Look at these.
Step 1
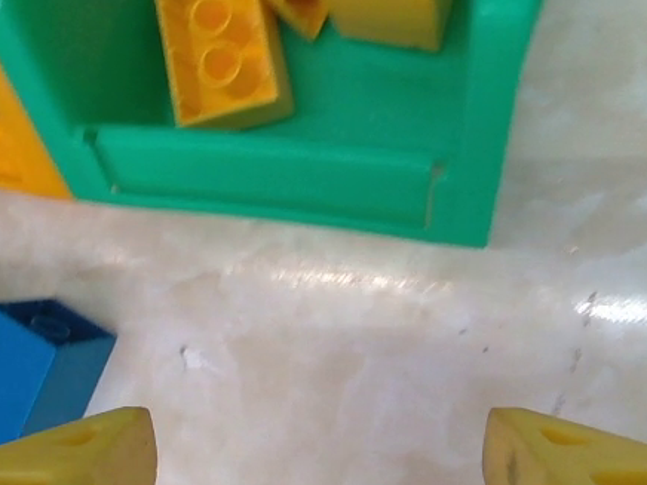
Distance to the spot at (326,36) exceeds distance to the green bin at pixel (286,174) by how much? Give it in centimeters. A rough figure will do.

4

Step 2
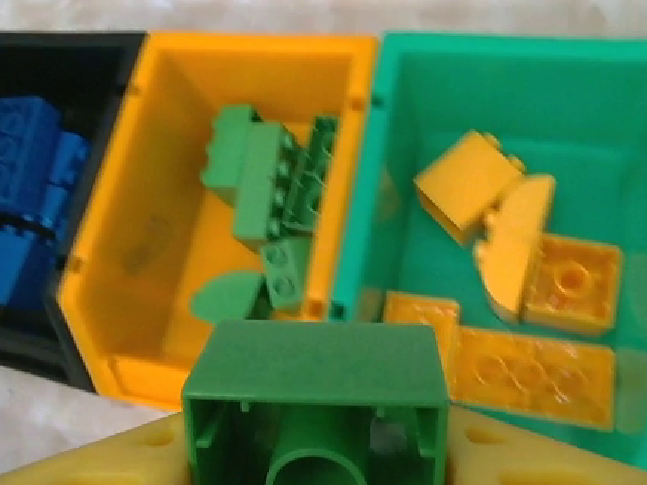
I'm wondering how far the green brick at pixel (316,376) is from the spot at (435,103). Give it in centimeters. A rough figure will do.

23

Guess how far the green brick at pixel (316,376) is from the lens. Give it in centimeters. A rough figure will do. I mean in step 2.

8

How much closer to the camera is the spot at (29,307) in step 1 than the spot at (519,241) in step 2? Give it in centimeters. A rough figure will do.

6

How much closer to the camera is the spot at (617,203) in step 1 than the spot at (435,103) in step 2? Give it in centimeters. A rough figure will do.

11

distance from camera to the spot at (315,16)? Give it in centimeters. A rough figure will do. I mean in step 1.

18

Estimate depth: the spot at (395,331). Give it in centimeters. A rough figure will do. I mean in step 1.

18

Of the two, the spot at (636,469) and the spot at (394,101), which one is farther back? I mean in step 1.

spot at (394,101)

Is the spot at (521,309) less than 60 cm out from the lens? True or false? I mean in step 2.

true

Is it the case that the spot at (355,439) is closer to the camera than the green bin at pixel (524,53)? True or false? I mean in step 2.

true

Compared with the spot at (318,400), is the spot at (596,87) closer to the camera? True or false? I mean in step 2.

false

